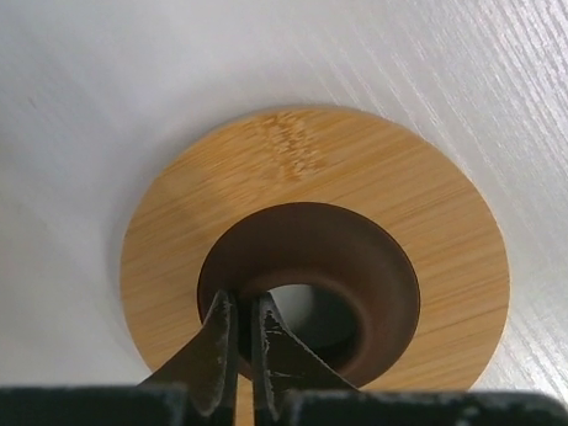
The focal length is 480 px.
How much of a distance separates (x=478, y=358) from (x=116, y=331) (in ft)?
0.406

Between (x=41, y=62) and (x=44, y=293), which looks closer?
(x=41, y=62)

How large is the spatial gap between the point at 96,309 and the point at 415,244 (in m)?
0.110

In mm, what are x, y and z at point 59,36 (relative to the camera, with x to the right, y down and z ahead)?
(-64, -50, 136)

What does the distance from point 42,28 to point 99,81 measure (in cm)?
2.1

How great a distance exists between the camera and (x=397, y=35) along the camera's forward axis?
0.440 ft

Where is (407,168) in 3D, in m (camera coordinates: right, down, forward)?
(0.034, -0.012, 0.137)

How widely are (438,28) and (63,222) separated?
127 millimetres

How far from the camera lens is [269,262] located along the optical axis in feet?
0.469

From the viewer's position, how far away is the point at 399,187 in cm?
13.9

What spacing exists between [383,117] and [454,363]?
8.2 centimetres

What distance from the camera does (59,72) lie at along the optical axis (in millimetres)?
139

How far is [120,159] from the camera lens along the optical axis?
147 mm

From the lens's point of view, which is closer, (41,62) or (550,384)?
(41,62)

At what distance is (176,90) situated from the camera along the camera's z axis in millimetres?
140

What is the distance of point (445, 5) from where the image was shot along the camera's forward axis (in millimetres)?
132

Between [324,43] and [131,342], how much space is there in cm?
11.9

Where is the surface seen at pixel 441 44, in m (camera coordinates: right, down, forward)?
(0.042, -0.045, 0.135)

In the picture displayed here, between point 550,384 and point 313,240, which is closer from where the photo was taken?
point 313,240

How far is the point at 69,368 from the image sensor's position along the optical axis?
0.174 meters

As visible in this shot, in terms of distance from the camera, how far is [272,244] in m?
0.142
